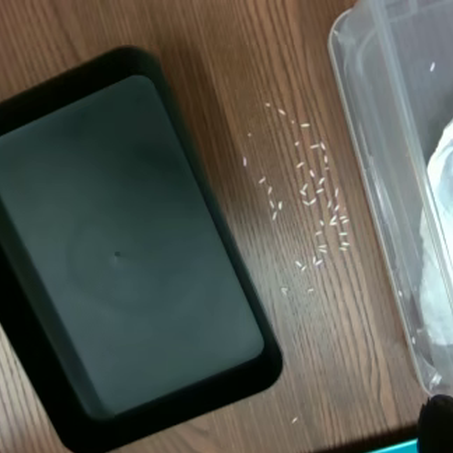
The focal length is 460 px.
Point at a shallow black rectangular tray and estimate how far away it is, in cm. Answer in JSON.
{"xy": [99, 421], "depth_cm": 39.2}
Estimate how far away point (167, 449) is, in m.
0.399
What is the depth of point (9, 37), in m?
0.348
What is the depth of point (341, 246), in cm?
36.9
